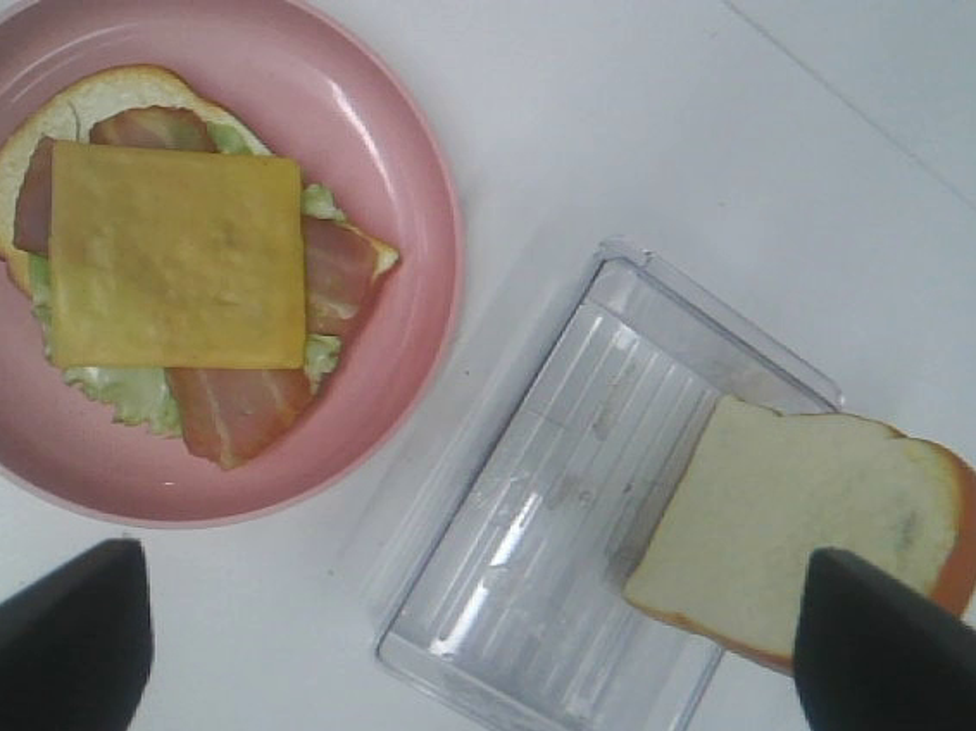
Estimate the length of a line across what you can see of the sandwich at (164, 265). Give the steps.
Actual span ≈ 11.5 cm
Endpoints: (72, 385), (261, 141)
Span in the image = √((261 - 72)² + (385 - 141)²) = 309 px
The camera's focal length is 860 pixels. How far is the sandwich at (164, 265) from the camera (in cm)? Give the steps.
Distance = focal length · actual span / span in the image = 860 · 11.5 / 309 = 32.0 cm
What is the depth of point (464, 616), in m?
0.377
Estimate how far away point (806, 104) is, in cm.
42.7
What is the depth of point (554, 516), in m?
0.389
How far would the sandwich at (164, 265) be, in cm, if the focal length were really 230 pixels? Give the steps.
Distance = focal length · actual span / span in the image = 230 · 11.5 / 309 = 8.6 cm
